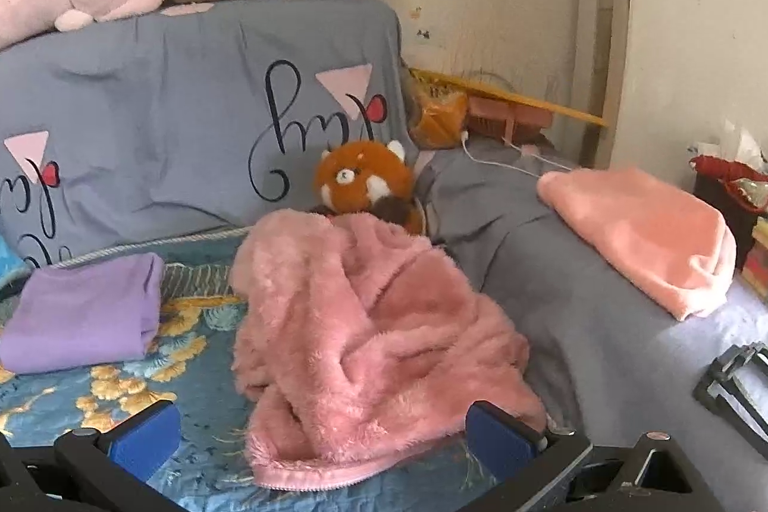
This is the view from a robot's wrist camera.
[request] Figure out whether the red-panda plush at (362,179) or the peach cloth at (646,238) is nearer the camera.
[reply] The peach cloth
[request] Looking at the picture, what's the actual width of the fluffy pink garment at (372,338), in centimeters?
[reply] 29.0 centimeters
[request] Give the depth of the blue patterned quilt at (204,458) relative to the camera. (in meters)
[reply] 0.404 meters
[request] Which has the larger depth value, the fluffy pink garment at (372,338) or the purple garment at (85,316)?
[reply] The purple garment
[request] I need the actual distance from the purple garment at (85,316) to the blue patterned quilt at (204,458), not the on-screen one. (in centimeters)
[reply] 25.0 centimeters
